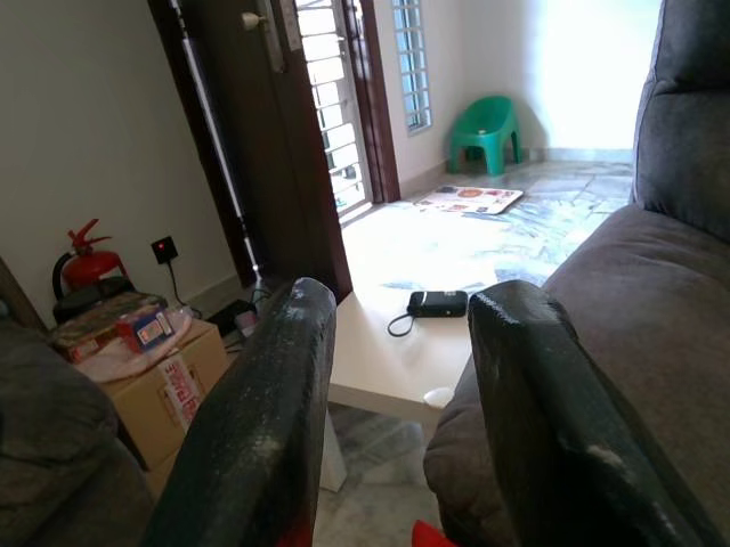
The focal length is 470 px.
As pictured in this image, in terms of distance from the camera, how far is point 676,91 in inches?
27.11

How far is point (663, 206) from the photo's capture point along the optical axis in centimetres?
70.4

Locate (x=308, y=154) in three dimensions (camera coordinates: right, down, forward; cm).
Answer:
(-12.7, -24.6, 96.1)

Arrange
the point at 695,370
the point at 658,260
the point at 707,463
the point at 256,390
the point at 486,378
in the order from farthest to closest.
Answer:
1. the point at 658,260
2. the point at 695,370
3. the point at 707,463
4. the point at 486,378
5. the point at 256,390

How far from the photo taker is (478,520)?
0.37 m

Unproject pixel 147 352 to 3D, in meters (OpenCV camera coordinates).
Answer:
(-0.397, 0.144, 0.823)

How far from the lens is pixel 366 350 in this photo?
0.86 meters

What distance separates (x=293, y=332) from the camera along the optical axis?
0.07 meters

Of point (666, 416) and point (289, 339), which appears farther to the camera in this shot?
point (666, 416)

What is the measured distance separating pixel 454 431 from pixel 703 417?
0.21 m

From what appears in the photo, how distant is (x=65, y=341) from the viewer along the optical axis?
88.4 cm

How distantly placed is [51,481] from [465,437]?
1.424 ft

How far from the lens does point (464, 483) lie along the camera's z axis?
1.222ft

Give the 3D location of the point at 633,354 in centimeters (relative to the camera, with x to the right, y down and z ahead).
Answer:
(24.6, 7.7, 42.9)

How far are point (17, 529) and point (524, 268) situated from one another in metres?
1.54

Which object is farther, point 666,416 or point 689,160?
point 689,160

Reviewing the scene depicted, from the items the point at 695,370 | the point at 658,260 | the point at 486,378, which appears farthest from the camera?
the point at 658,260

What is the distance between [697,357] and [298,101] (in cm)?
78.4

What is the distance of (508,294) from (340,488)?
1.02 m

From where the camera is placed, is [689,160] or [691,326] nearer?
[691,326]

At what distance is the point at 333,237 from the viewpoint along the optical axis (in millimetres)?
1033

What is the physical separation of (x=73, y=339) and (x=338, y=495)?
24.44 inches

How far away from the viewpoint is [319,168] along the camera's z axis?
38.38 inches
